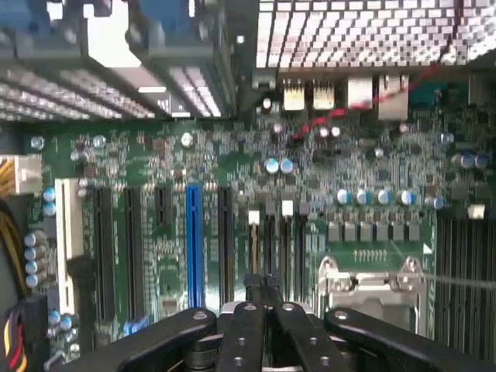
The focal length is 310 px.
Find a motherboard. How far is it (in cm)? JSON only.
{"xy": [180, 207], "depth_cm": 20.5}
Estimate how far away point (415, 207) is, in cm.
20.2
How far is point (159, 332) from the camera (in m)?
0.089
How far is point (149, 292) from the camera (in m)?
0.207
